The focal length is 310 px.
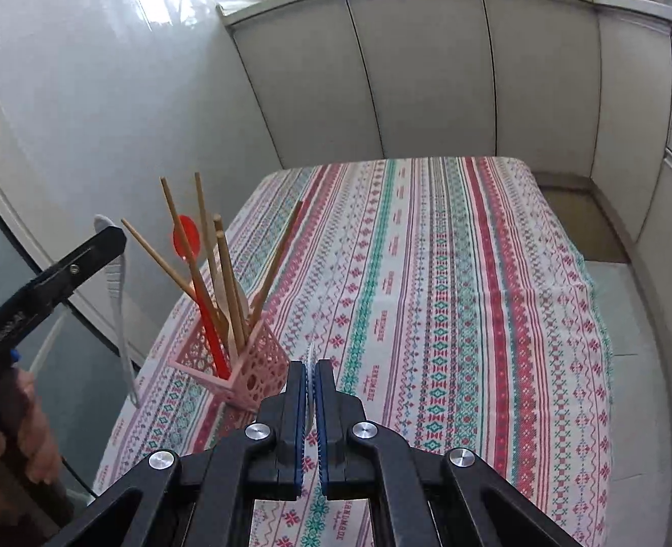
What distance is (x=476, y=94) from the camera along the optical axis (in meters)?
0.802

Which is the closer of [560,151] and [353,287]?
[353,287]

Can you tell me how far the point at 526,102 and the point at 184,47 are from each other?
1035 millimetres

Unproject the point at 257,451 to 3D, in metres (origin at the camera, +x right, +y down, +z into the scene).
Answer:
(-0.020, 0.046, 0.071)

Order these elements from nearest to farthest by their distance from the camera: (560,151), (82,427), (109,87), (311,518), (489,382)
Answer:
1. (311,518)
2. (489,382)
3. (82,427)
4. (109,87)
5. (560,151)

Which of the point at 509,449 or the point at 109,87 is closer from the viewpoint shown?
the point at 509,449

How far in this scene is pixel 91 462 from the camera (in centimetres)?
32.5

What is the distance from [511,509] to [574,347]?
320 mm

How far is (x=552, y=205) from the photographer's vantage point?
90.9 centimetres

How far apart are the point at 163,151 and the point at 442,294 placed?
26.62 inches

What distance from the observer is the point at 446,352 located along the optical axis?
315 mm

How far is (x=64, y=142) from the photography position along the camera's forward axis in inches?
14.66

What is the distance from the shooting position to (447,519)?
0.181 ft

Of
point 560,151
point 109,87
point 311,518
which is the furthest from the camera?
point 560,151

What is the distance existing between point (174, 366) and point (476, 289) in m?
0.352

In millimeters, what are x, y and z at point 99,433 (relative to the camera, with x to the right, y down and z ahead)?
(-391, 264, 357)

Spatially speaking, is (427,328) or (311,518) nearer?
(311,518)

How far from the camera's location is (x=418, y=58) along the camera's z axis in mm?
767

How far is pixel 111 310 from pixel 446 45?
1062 millimetres

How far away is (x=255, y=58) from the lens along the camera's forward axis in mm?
860

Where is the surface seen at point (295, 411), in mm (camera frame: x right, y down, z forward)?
(-12, 43, 90)

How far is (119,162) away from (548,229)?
80.1 cm

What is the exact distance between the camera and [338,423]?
86 millimetres
